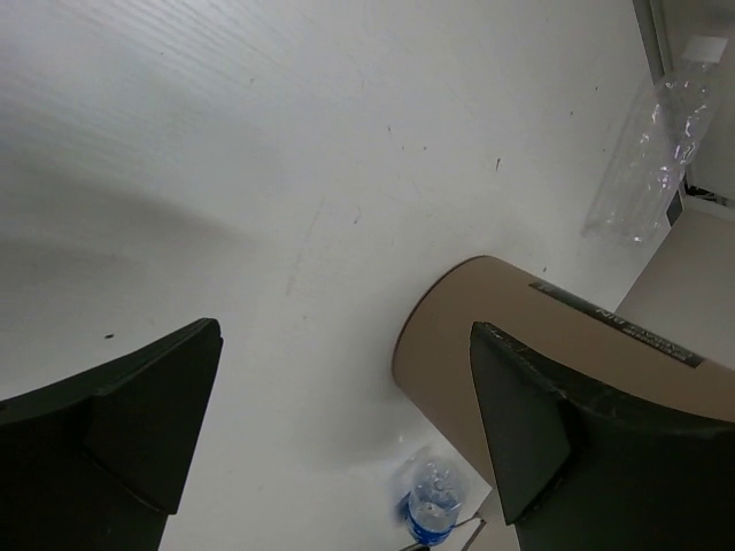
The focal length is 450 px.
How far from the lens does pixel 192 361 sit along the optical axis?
126 millimetres

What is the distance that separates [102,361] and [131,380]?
0.521 ft

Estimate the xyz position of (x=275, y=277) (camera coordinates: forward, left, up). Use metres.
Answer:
(0.272, 0.050, 0.002)

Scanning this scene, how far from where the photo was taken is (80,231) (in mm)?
192

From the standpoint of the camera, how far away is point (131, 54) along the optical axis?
0.173 metres

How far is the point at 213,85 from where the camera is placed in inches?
7.75

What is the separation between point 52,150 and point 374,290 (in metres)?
0.220

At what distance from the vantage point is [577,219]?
1.652 feet

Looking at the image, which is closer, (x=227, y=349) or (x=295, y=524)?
(x=227, y=349)

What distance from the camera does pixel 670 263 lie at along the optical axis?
835mm

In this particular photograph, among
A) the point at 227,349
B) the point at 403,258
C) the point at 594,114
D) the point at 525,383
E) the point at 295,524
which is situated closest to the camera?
the point at 525,383

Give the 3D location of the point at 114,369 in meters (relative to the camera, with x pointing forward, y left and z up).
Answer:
(0.099, 0.054, -0.020)

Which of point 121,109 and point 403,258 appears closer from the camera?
point 121,109

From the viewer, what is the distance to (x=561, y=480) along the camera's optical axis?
0.081 m

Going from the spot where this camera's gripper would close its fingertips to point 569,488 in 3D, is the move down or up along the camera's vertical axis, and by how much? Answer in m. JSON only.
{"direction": "down", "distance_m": 0.020}

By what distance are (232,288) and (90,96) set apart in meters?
0.118

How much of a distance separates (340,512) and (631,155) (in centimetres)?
51.6

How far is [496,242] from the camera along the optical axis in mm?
416

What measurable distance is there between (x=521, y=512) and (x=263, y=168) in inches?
7.54

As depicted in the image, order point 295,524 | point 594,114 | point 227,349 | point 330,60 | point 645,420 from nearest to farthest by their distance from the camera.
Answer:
1. point 645,420
2. point 330,60
3. point 227,349
4. point 594,114
5. point 295,524

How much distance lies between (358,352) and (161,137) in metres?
0.227

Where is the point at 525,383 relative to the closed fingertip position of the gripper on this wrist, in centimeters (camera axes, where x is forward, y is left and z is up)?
(-5.1, -4.2, -0.6)

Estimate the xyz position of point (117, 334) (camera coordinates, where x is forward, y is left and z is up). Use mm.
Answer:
(227, 122, -28)

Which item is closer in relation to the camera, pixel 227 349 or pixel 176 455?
pixel 176 455

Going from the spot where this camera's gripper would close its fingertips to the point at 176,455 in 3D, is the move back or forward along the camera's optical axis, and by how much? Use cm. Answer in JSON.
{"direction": "back", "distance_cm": 3.3}

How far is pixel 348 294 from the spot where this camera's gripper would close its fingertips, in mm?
173

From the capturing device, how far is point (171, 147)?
0.199 metres
